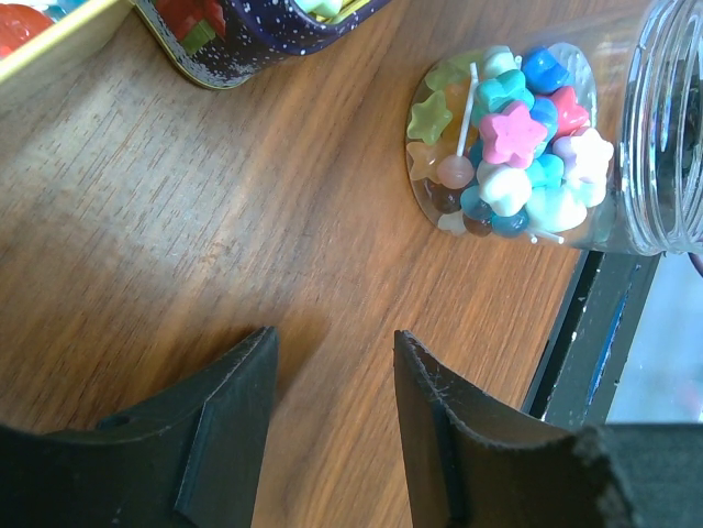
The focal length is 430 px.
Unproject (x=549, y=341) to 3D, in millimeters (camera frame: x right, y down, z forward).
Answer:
(139, 54, 311)

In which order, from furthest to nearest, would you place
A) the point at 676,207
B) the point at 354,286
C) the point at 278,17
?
the point at 354,286 → the point at 676,207 → the point at 278,17

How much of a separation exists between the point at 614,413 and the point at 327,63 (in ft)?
1.332

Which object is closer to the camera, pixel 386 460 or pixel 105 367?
pixel 105 367

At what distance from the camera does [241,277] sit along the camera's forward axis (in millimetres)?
143

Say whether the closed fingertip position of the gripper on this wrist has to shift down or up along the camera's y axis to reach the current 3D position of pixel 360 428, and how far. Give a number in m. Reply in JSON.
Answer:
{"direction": "down", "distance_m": 0.047}

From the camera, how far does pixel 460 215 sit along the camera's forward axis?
0.601 ft

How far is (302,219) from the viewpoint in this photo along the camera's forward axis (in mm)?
156

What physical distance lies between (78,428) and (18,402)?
0.017 m

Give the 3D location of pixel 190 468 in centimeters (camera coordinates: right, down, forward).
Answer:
(-2.7, 3.2, 6.8)

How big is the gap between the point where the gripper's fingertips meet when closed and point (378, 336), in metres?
0.045

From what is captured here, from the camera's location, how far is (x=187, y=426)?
0.231 ft

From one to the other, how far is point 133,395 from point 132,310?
26 millimetres

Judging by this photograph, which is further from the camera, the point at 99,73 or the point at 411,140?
the point at 411,140

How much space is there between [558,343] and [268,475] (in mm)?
245

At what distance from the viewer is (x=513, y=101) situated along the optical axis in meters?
0.154

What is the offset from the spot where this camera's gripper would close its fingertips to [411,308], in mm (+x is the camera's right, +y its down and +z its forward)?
(33, -5, 52)

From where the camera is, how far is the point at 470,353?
23.8 centimetres

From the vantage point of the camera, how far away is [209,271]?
5.35 inches

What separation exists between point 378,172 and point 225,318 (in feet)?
0.276

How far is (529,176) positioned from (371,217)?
2.46 inches

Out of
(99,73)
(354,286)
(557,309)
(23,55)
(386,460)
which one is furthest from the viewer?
(557,309)

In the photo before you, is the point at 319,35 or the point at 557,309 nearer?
the point at 319,35

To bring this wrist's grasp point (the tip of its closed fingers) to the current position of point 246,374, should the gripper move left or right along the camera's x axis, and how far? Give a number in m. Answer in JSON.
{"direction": "left", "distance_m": 0.019}

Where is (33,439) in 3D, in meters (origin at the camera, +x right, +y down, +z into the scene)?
(-0.029, 0.016, 0.038)

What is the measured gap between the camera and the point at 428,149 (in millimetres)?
174

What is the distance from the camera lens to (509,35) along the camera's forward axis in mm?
223
